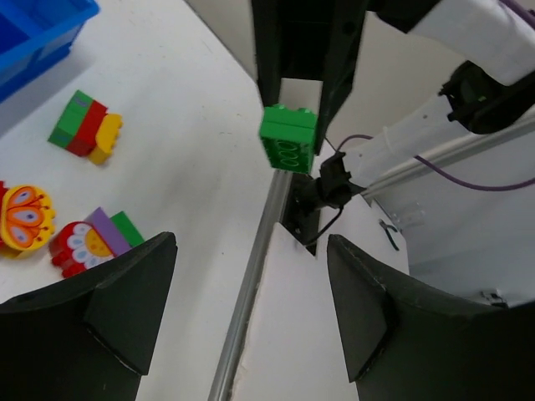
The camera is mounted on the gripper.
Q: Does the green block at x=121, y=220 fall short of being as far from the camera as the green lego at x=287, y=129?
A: No.
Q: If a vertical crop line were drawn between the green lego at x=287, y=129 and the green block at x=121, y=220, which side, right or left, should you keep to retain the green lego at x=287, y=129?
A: Right.
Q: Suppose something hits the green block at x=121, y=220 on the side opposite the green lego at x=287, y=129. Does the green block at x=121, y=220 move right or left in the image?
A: Right.
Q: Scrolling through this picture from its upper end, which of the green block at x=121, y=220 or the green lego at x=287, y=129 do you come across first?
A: The green lego.
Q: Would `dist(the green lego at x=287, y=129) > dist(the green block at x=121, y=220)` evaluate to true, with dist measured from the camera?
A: No.
